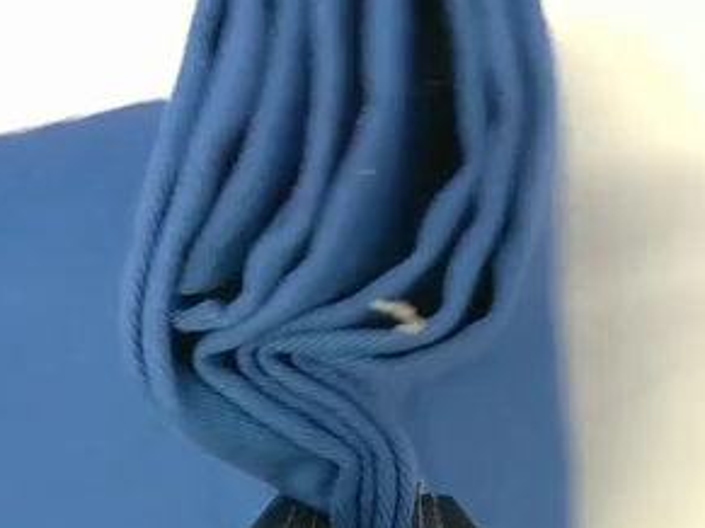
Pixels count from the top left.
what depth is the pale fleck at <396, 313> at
12.1 centimetres

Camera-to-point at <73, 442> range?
24.5 centimetres

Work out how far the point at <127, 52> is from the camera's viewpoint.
29.5 centimetres

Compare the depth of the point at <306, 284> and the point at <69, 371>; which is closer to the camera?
The point at <306, 284>

